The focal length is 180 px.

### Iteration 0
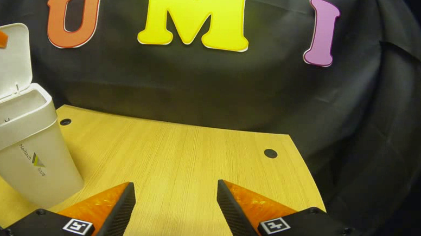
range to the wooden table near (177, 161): 49.4 cm
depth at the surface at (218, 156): 55.0 cm

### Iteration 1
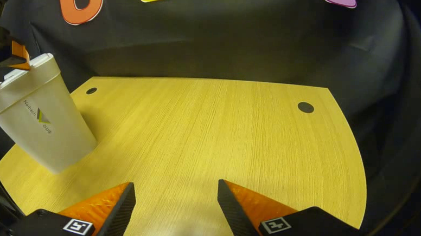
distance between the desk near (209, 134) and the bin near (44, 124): 37.3 cm
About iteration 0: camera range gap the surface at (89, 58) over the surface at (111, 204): 37.9 cm
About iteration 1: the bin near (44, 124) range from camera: 22.6 cm
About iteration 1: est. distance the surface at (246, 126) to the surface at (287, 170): 16.3 cm
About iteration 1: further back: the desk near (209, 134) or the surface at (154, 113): the surface at (154, 113)
